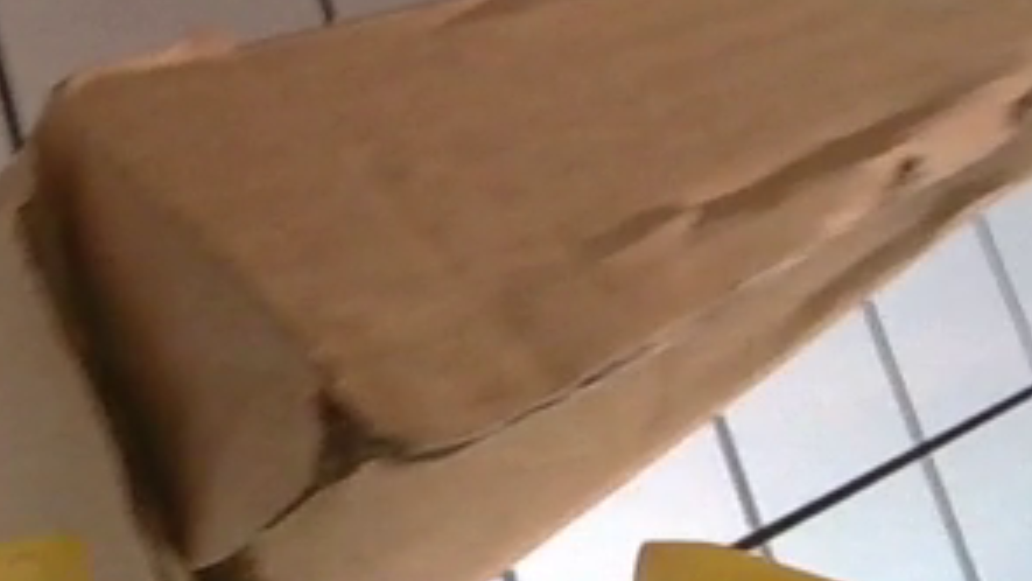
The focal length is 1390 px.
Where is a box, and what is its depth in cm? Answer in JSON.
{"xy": [320, 313], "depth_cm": 11.1}
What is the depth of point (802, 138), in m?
0.162
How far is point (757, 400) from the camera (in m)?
0.425
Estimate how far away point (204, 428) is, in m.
0.116
